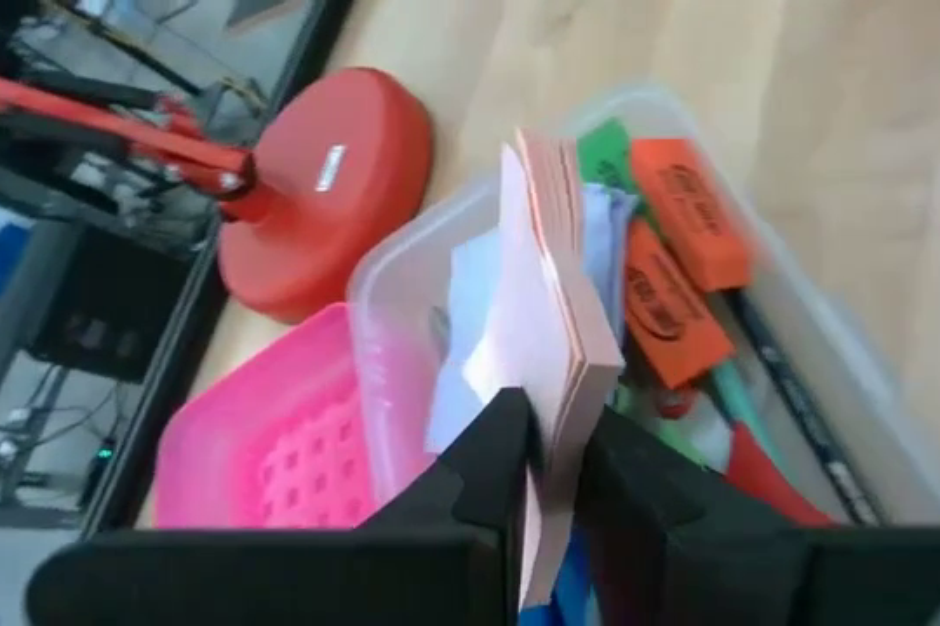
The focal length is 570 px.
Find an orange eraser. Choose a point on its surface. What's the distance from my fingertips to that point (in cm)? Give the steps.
Where the fingertips would meet: at (549, 416), depth ~ 11.0 cm
Orange eraser: at (688, 202), depth ~ 15.6 cm
Ahead = object depth - fingertip depth = 15.6 - 11.0 = 4.6 cm
Right of the fingertips ~ 4.3 cm
Down from the fingertips ~ -5.1 cm
Straight-line distance = sqrt(ahead**2 + right**2 + down**2) = sqrt(4.6**2 + 4.3**2 + (-5.1)**2) = 8.1 cm
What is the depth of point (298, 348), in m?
0.24
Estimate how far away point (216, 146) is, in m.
0.26
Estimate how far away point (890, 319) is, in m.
0.14
